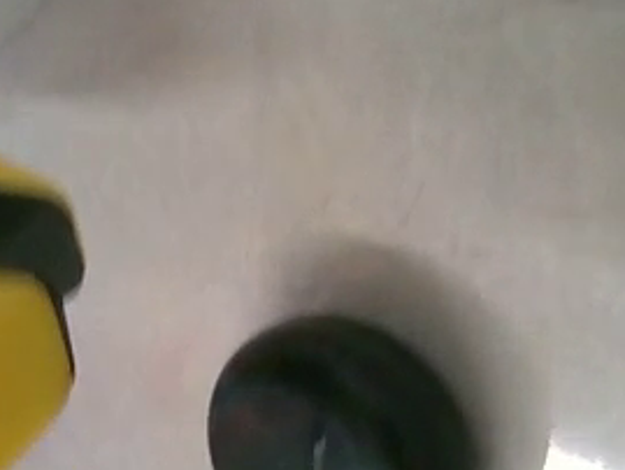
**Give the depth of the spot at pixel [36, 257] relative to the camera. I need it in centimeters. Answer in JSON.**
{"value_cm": 13.2}

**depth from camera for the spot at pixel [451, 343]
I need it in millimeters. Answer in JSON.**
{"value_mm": 141}

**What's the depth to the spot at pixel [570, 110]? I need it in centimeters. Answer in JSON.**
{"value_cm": 12.1}

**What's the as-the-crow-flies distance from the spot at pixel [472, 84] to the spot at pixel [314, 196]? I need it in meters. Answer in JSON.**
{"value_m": 0.035}

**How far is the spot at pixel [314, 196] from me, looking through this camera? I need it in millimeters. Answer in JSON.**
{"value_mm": 153}

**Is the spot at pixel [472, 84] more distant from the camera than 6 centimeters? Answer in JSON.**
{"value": true}

